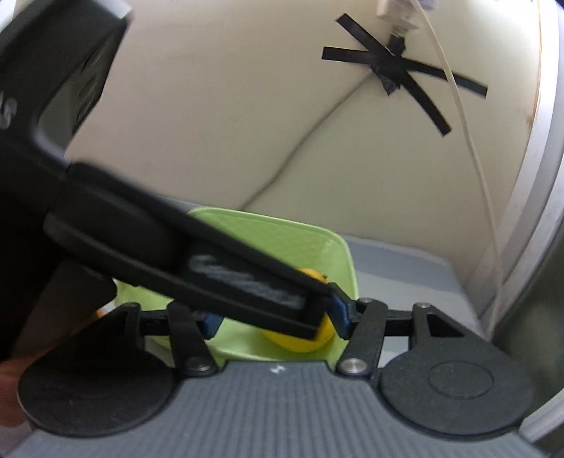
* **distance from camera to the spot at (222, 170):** 36 centimeters.
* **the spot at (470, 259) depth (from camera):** 33 centimeters.
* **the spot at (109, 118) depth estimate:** 35 centimeters.
